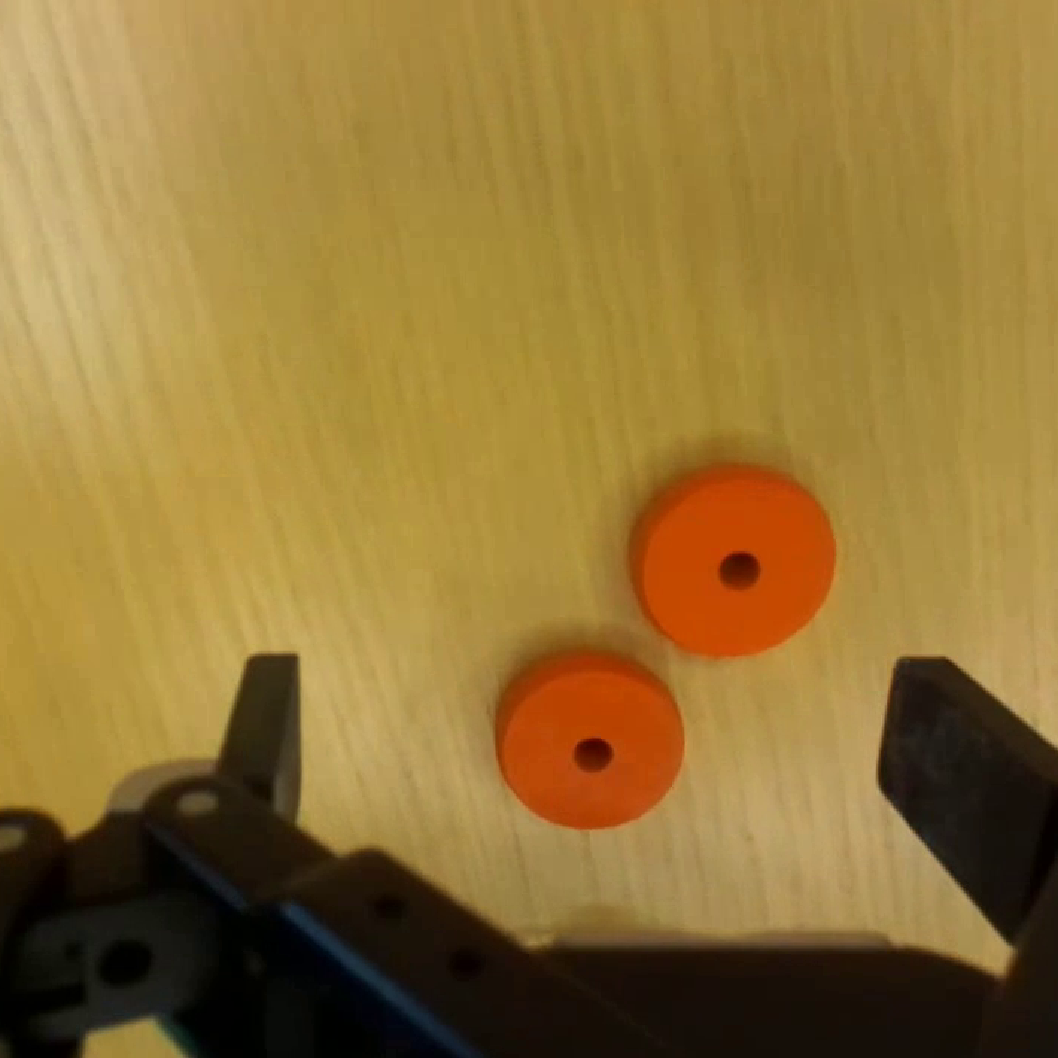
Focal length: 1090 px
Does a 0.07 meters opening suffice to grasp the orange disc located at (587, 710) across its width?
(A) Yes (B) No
(A)
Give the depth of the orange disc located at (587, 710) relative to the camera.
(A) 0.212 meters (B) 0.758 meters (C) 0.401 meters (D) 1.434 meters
(A)
